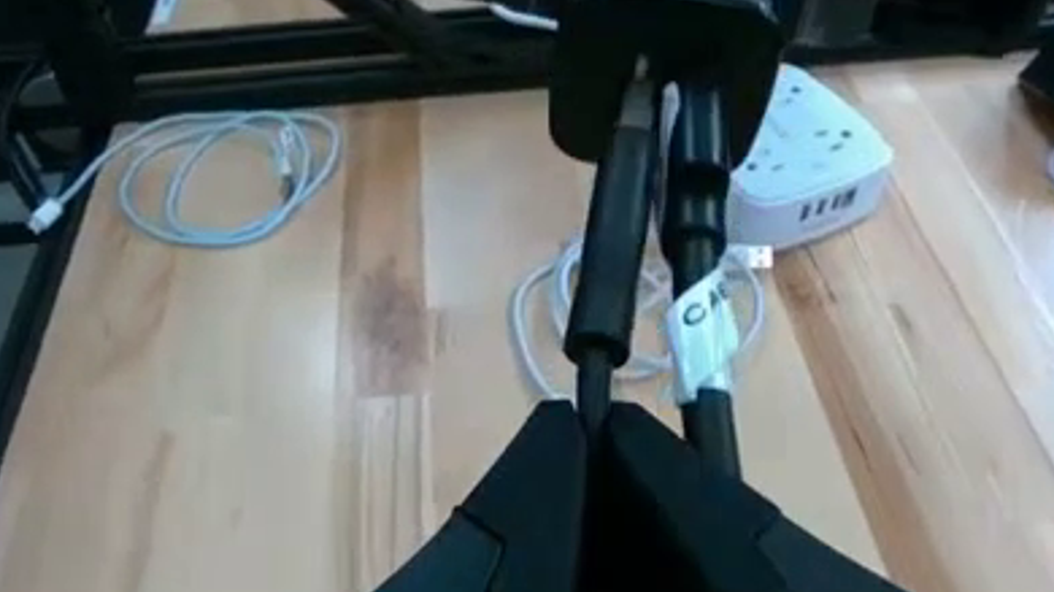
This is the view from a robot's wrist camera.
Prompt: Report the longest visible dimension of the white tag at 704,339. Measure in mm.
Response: 13 mm.

